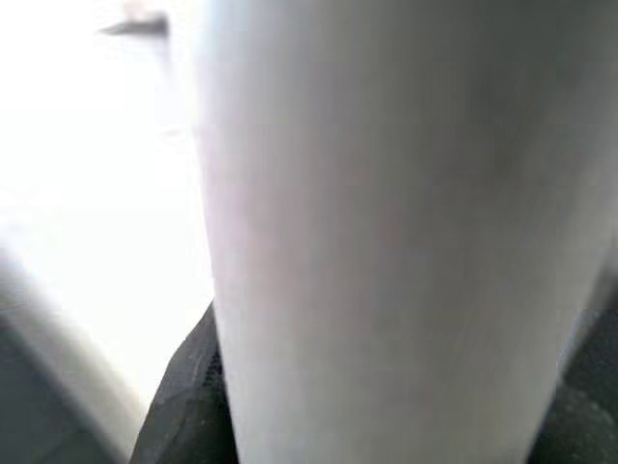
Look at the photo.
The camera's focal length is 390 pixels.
dist the leg at (386, 232) to the surface at (238, 38)? No need to be exact.
Around 3 cm, point to point.
How far into the scene is the leg at (386, 232), counting from the camera? No need to be exact.
Approximately 5 cm.
Distance of the surface at (554, 62) from the lens? No need to be exact.
Maybe 4 cm.
Tell me the distance from the viewpoint to the surface at (311, 72). No need to be exact.
Around 4 cm.
What's the depth of the surface at (238, 38) in this frame? No need to be exact.
4 cm, roughly.
Camera distance of the surface at (308, 344)? No need to be exact.
About 5 cm from the camera.
Does the surface at (288, 254) fall at a range of less than 3 cm from the camera? Reply YES or NO.
NO
I want to know how far the surface at (326, 416) is from the camera. No need to be exact.
Close to 6 cm.
